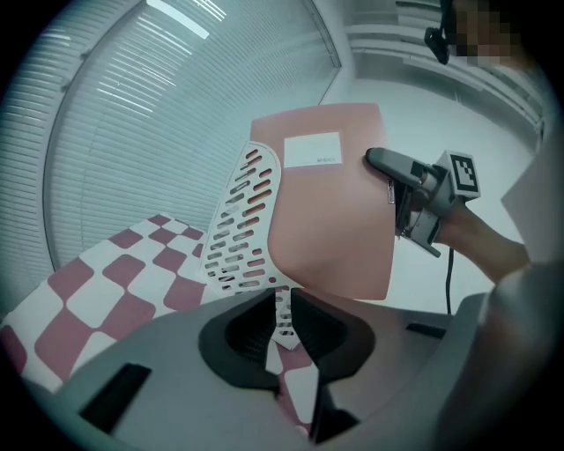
- the point at (300, 326) depth value: 10 cm
- distance from camera to the white perforated file holder at (243, 220): 23 cm
- the point at (181, 269) z-depth: 26 cm
- the folder at (335, 220) distance from lens: 17 cm
